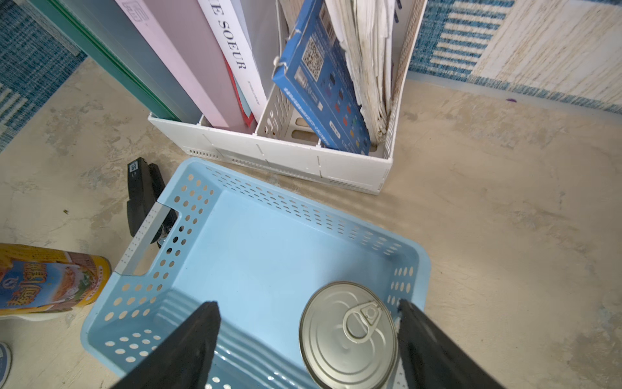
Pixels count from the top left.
the surface at x=157, y=183 distance from viewpoint: 14.1 inches
closer: the surface at x=249, y=130 or the surface at x=324, y=255: the surface at x=324, y=255
the surface at x=210, y=140 to the surface at x=205, y=242 dist: 5.5 inches
camera depth of the surface at x=163, y=240: 12.1 inches
sensor-to-surface at x=210, y=140 distance: 12.1 inches
est. distance the surface at x=163, y=240 to the surface at x=324, y=255: 8.9 inches
farthest of the surface at x=205, y=242 and the surface at x=488, y=335: the surface at x=205, y=242
